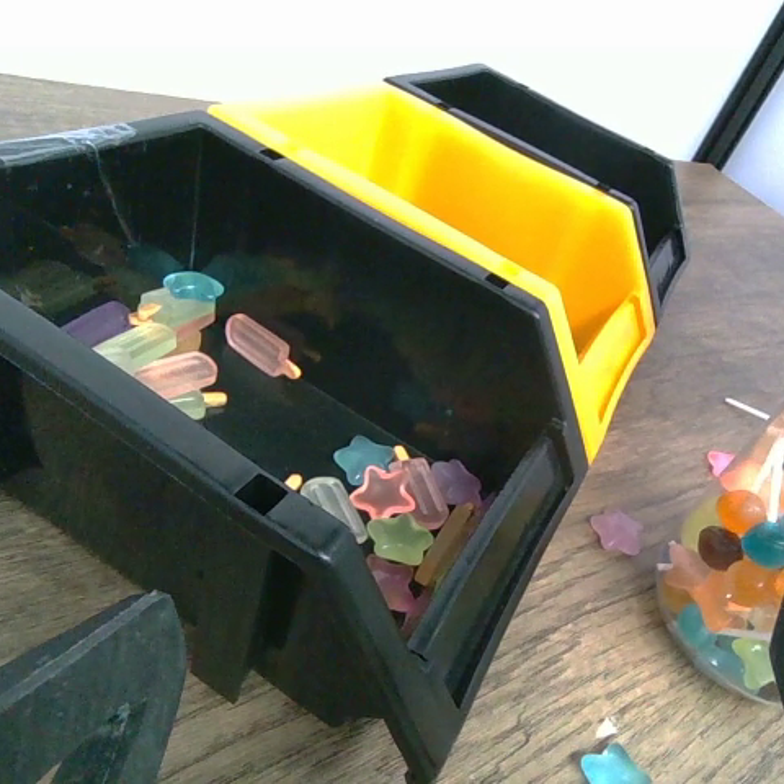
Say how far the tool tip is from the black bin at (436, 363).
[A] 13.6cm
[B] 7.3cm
[A] 13.6cm
